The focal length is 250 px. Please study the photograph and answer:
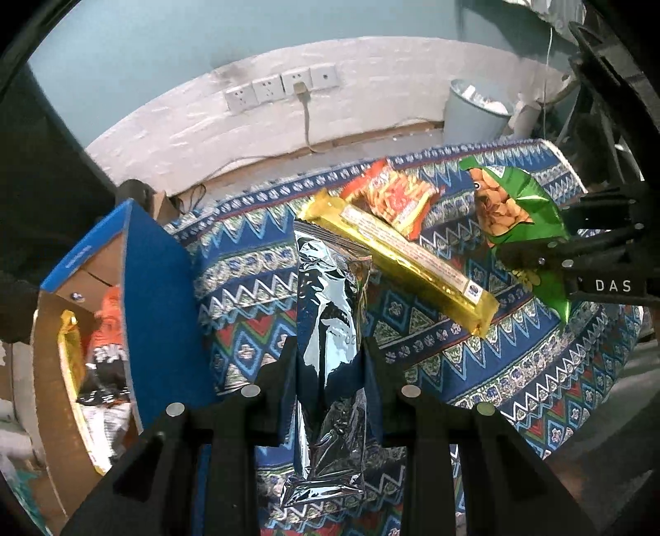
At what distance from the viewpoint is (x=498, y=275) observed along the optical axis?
0.243m

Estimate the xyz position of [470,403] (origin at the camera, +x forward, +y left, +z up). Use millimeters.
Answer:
(189, -133, -117)

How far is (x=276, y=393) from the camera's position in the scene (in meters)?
0.079

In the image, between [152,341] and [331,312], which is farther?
[152,341]

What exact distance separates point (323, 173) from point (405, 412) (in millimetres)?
271

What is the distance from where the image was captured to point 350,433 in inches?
3.69

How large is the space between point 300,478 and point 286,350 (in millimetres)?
63

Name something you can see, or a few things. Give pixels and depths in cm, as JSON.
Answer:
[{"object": "patterned blue woven cloth", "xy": [516, 363], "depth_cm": 19.8}, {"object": "open blue cardboard box", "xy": [161, 297], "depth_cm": 17.9}, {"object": "crinkled silver foil packet", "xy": [330, 313], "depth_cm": 10.8}, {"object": "long gold wrapped bar", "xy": [400, 256], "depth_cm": 22.1}, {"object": "orange-red snack packet", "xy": [392, 198], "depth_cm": 22.5}]

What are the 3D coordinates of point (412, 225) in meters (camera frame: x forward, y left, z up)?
(0.217, -0.076, 0.047)

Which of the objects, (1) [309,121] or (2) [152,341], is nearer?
(2) [152,341]

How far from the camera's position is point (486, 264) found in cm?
24.9

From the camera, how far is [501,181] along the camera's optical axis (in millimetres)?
113

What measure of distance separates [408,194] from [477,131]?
0.673 metres

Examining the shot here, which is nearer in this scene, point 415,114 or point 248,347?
point 248,347

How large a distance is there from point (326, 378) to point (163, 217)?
861mm

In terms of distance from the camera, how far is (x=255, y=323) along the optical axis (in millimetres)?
220

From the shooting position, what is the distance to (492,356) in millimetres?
207

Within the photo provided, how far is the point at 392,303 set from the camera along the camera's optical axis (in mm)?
238
